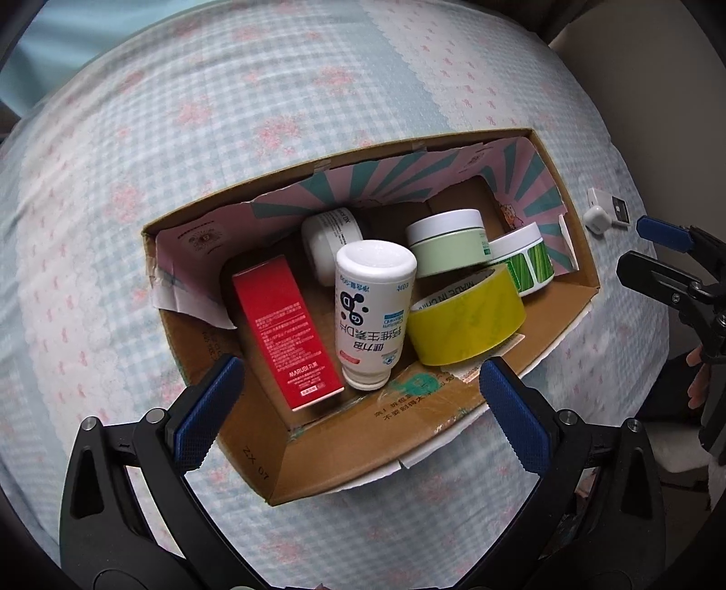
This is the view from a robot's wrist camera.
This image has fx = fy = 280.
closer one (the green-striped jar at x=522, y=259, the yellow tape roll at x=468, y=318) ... the yellow tape roll
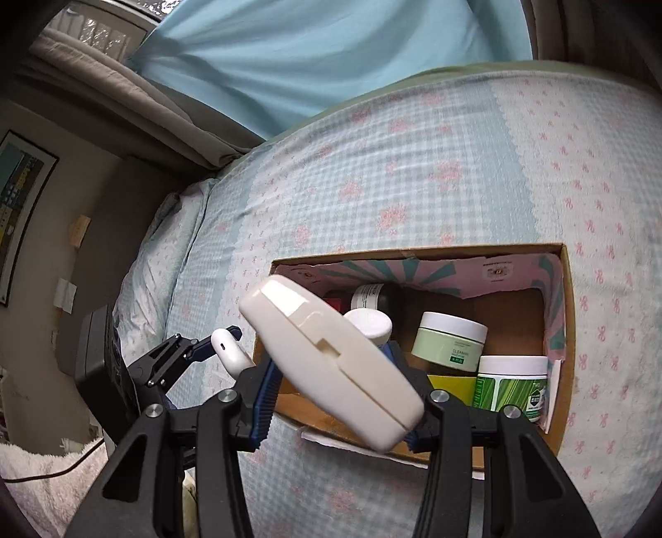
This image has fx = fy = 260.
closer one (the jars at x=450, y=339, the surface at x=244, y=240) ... the jars at x=450, y=339
